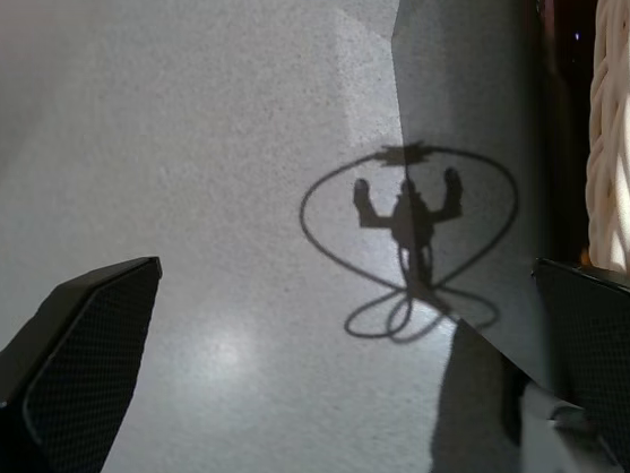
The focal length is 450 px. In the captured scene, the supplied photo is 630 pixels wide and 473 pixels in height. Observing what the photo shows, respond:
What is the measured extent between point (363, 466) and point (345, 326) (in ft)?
0.556

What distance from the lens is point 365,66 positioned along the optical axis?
498 mm

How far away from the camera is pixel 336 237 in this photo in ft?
1.718

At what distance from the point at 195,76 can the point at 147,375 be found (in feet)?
1.338

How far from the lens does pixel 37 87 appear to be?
0.626 metres

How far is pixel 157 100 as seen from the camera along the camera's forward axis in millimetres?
572

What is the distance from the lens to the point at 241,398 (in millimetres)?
571

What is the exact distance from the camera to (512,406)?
0.483m

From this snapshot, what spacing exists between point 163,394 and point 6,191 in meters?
0.395

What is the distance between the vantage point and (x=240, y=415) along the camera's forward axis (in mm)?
573

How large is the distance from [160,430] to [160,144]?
1.290 ft

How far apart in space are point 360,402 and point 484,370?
0.478 ft

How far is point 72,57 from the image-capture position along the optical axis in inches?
23.80

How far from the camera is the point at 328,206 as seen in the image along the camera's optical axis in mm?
523

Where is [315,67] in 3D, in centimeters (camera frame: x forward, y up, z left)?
(51.3, 19.7, 0.0)

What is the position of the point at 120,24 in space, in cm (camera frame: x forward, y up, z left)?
(57.9, 28.6, 26.2)

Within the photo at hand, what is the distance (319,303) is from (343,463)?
0.195m

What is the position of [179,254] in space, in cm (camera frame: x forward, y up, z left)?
(58.2, -2.3, 18.0)
